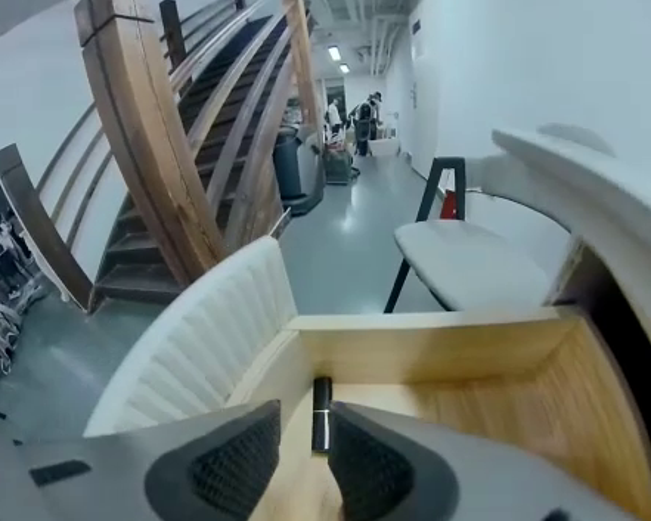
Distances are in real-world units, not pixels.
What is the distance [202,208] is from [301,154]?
51.58 inches

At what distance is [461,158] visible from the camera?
0.638 meters

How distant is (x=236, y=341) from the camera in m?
0.132

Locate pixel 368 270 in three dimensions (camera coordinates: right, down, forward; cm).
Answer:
(24.7, 5.7, 127.7)

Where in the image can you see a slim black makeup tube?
(324, 412)

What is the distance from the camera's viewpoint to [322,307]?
106.1 cm

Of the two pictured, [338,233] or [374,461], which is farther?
[338,233]

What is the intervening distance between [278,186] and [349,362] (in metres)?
1.819

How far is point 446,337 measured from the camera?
16.5 centimetres

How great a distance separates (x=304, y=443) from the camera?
0.173m

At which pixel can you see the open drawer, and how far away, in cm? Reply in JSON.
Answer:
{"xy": [419, 349], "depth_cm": 17.6}

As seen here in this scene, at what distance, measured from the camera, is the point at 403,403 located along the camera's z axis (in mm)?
196

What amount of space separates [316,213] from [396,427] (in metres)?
1.985

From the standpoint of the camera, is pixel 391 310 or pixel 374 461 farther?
pixel 391 310

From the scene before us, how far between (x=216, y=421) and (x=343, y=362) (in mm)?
152

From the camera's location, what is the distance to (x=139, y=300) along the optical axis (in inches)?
45.65

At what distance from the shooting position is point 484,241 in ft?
1.986

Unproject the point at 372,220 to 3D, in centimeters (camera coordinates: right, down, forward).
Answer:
(38.1, -32.5, 180.4)

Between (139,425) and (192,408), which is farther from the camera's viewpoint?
(192,408)
